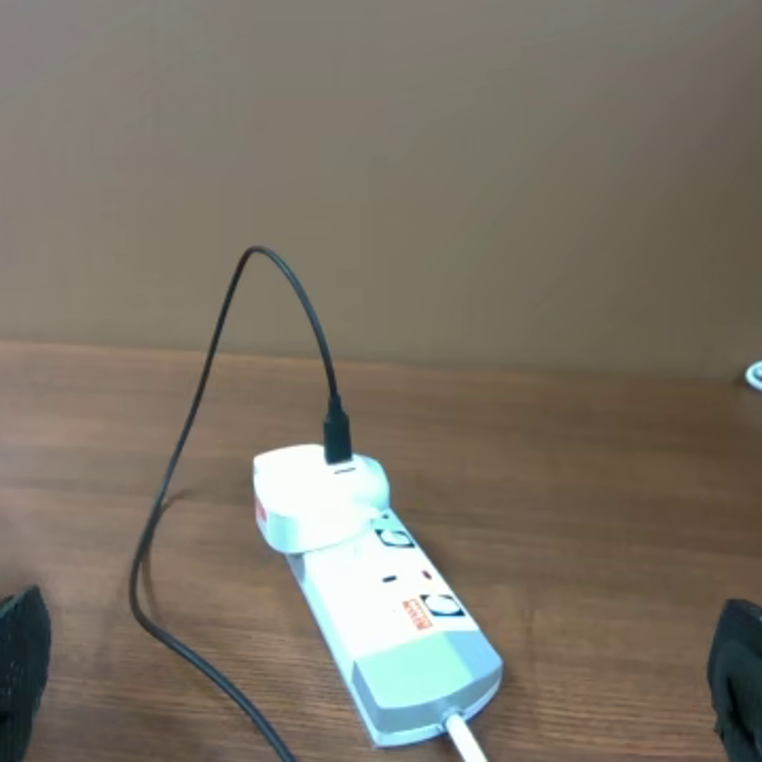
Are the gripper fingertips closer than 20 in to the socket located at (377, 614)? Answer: Yes.
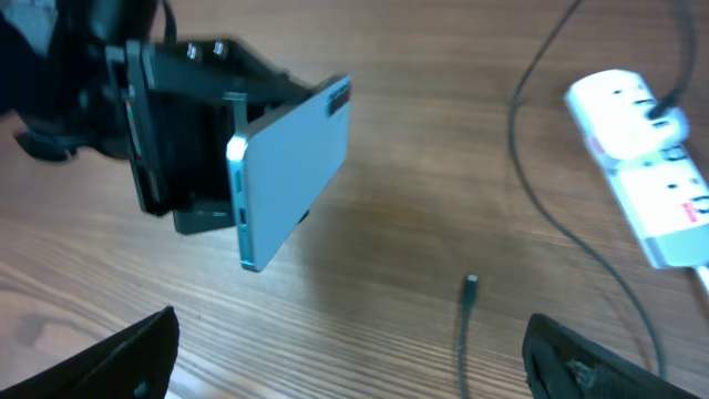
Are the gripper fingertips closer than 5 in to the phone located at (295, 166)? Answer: Yes.
